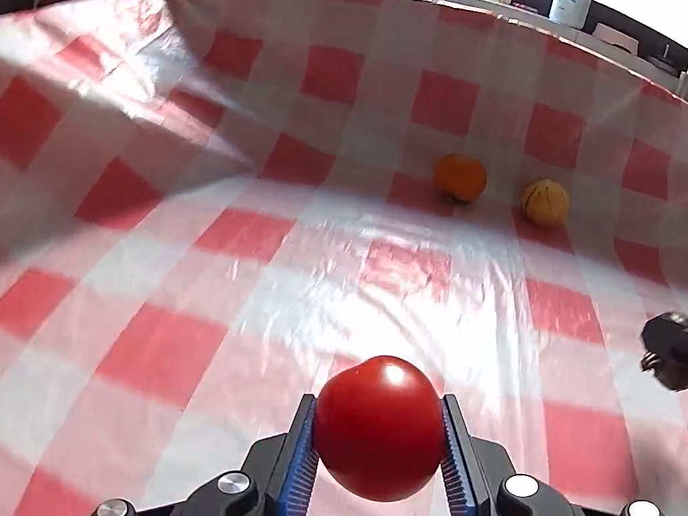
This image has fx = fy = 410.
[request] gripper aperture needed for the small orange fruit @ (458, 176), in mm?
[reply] Approx. 47 mm
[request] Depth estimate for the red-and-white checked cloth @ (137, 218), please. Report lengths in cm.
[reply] Approx. 26.6 cm
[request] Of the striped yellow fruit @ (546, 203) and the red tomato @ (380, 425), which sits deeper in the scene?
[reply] The striped yellow fruit
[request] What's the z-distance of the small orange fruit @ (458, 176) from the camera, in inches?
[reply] Approx. 13.3 in
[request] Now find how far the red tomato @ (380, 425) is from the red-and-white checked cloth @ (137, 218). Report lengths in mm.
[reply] Approx. 268 mm
